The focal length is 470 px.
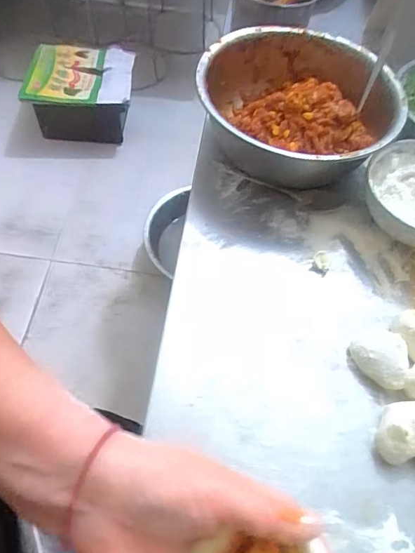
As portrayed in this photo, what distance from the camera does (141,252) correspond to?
1383 mm

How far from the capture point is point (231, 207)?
0.56 meters

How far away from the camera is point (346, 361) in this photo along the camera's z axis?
1.520ft

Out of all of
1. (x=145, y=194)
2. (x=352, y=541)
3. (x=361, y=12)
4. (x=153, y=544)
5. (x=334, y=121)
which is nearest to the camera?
(x=153, y=544)

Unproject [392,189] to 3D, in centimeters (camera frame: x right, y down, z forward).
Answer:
(21.7, -10.2, 54.5)

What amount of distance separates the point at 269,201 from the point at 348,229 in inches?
3.91

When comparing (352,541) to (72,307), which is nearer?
(352,541)

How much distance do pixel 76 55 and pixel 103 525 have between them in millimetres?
1654

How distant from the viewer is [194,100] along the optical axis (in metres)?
1.67

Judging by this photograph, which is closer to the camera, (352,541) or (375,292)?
(352,541)

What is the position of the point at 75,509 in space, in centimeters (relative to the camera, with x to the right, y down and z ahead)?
(-6.4, 11.4, 22.9)

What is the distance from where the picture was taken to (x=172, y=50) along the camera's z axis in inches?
91.60

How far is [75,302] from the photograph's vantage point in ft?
4.45

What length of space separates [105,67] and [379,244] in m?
1.35

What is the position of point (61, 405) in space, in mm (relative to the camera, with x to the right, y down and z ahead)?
(-80, 70, 256)

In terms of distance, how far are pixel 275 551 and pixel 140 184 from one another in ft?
4.55

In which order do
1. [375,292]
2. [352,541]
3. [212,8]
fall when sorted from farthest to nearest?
[212,8] > [375,292] > [352,541]

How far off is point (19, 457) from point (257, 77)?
0.56m

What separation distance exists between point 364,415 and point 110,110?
1372 mm

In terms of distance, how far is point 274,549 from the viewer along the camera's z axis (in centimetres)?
24.6

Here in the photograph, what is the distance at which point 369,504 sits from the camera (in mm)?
394

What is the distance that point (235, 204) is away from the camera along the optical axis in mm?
565

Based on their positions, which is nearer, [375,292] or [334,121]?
[375,292]
